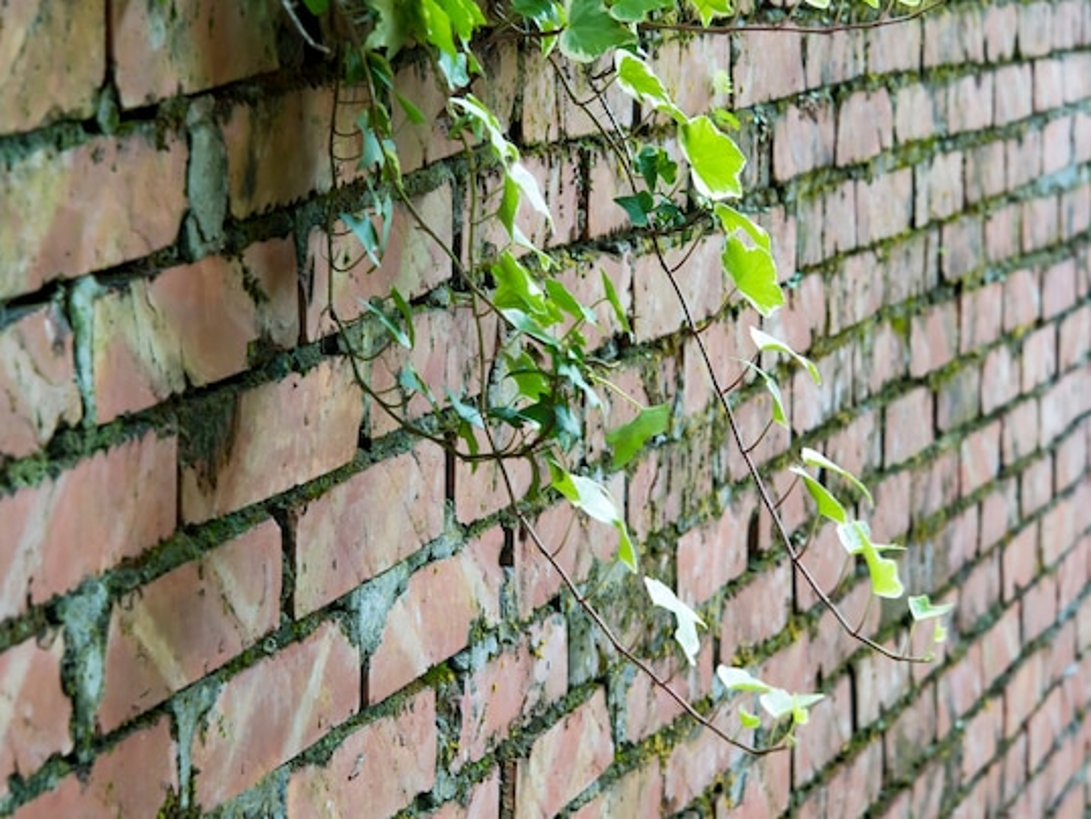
### What is the longest dimension of the ivy leaf @ (x=599, y=509)?
1) 0.10 m
2) 0.07 m
2

